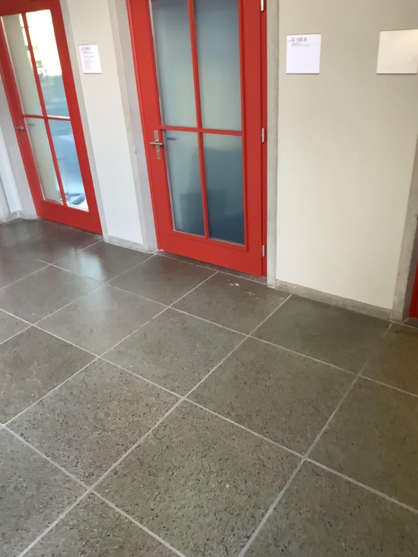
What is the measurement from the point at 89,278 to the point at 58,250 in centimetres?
75

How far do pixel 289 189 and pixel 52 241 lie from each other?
2576 mm

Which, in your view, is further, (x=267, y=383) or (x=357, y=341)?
(x=357, y=341)

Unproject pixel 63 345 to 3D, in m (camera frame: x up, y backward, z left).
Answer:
(-0.45, -3.05, 0.96)

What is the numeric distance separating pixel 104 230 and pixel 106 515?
300 cm

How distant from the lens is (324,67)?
2670 millimetres

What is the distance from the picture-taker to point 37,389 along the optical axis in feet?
8.82

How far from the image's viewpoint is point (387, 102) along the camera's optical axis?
255 centimetres

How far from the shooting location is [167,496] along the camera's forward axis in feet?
6.68

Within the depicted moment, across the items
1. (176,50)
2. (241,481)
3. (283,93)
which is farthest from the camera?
(176,50)

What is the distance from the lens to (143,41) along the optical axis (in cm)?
336

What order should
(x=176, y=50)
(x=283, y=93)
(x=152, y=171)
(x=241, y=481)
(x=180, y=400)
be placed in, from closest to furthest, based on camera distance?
(x=241, y=481) < (x=180, y=400) < (x=283, y=93) < (x=152, y=171) < (x=176, y=50)

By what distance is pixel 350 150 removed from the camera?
2.78 meters

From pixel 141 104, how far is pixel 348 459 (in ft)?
9.34

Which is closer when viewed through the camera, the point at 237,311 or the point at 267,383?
the point at 267,383

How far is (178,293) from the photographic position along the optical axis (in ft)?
11.7

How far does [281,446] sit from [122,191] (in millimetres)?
2705

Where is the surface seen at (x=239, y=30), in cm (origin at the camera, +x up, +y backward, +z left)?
(156, -293, -19)

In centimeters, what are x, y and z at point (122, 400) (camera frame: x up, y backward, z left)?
(-68, -258, 49)

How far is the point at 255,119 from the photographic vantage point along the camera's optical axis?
3125 mm

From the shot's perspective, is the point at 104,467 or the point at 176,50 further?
the point at 176,50

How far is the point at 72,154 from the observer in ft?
14.5

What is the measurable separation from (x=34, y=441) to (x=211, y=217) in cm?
216
